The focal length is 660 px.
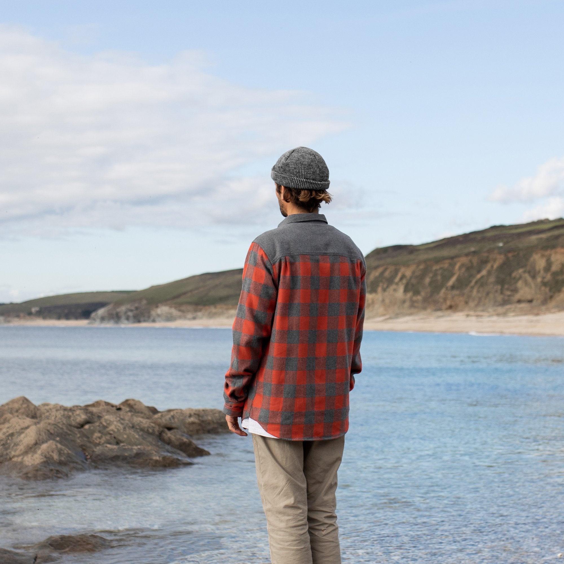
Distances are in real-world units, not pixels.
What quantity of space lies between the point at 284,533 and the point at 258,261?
1337 millimetres

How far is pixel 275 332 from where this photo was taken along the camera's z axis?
313 centimetres

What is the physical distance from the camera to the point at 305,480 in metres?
3.30

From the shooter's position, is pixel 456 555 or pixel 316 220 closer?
pixel 316 220

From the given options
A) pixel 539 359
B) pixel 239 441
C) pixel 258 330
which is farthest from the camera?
pixel 539 359

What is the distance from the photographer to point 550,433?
11.3 metres

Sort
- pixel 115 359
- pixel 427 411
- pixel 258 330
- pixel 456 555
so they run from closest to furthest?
pixel 258 330
pixel 456 555
pixel 427 411
pixel 115 359

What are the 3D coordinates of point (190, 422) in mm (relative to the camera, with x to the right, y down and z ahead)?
(-1719, 2636, 12312)

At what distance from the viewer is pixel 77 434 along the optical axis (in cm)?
920

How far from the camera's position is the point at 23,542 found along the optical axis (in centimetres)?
548

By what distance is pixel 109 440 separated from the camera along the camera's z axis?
9.34 meters

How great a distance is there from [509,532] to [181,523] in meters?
3.01

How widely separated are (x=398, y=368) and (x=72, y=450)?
22.8m

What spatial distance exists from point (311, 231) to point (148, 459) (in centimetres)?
666

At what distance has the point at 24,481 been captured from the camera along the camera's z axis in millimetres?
7676

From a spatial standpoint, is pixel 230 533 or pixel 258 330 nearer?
pixel 258 330

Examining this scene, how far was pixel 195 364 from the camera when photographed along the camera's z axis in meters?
36.5

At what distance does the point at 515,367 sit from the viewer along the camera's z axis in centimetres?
2734

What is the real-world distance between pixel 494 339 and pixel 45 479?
55.8 metres

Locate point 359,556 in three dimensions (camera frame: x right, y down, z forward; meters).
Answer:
(0.63, 2.21, 5.29)

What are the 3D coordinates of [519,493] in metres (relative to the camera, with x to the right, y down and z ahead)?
(2.62, 2.33, 7.22)

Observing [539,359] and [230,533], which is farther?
[539,359]

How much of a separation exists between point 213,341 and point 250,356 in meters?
75.0
